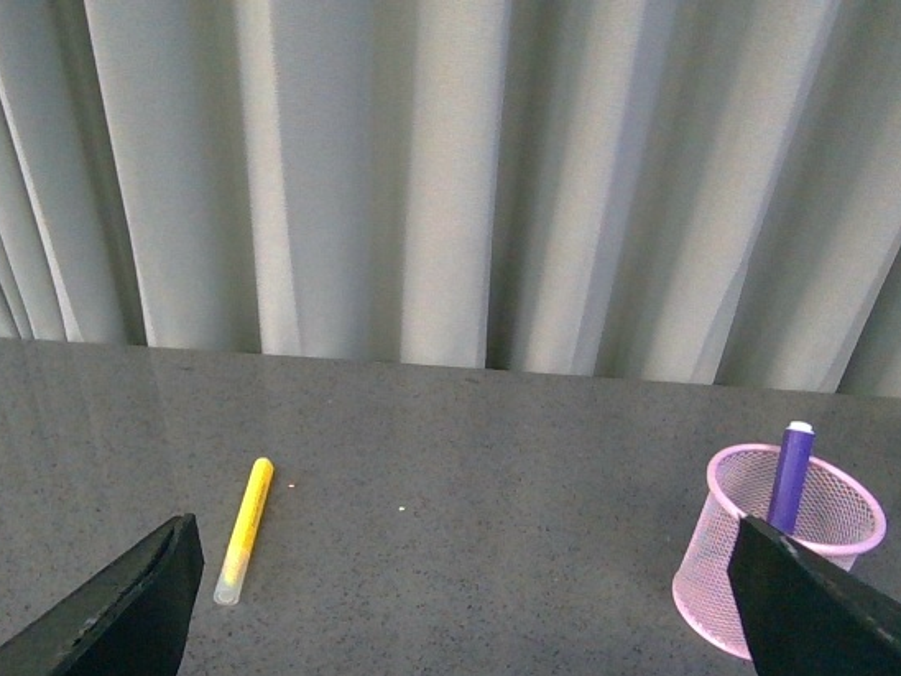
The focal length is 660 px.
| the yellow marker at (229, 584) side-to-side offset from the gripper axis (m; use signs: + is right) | -0.115 |
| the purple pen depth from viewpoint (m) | 0.374 |
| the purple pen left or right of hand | right |
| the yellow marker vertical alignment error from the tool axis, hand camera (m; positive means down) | 0.232 |
